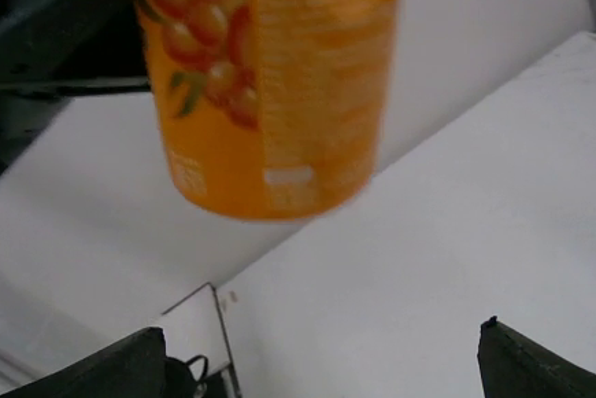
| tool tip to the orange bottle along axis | 3 cm |
